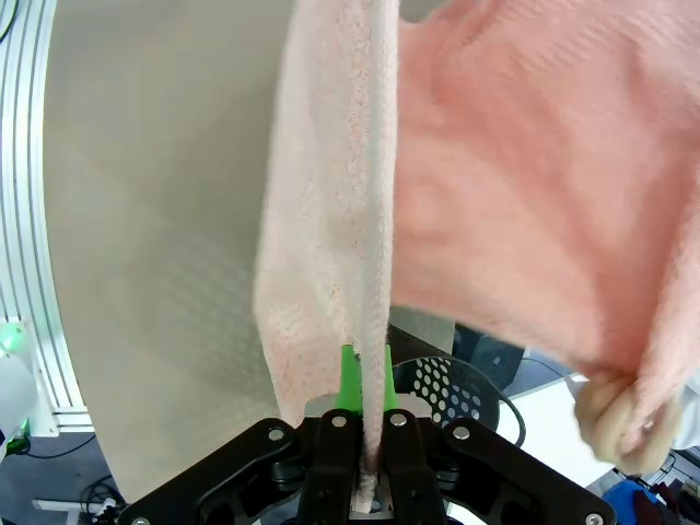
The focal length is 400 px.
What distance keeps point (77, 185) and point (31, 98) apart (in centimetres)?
24.8

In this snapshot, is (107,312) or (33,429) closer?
(107,312)

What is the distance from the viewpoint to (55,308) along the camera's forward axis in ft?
1.751

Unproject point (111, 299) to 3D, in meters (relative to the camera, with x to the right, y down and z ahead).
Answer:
(-0.307, 0.038, 0.440)

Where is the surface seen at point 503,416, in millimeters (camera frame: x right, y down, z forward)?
(331, 319, 776)

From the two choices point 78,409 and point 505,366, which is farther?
point 505,366

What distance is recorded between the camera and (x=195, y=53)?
15.80 inches

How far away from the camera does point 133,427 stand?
1.611 ft

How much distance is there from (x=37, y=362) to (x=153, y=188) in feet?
1.403

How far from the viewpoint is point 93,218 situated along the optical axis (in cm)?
40.9

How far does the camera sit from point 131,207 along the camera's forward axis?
424 millimetres

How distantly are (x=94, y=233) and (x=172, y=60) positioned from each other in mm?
230

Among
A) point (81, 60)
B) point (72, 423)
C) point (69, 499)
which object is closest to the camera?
point (81, 60)

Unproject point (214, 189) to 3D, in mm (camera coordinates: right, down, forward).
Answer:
(-166, -97, 456)

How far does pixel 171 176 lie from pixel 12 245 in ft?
1.160

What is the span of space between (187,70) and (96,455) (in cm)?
168.6

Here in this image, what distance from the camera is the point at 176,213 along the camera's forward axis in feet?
1.467

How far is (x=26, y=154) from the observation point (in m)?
0.456

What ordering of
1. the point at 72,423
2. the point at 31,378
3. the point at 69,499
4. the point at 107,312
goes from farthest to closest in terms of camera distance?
the point at 69,499 > the point at 72,423 > the point at 31,378 > the point at 107,312

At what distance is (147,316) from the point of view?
1.520ft

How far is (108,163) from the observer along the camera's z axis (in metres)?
0.400

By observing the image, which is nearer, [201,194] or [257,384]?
[201,194]

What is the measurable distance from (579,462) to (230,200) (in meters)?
1.270
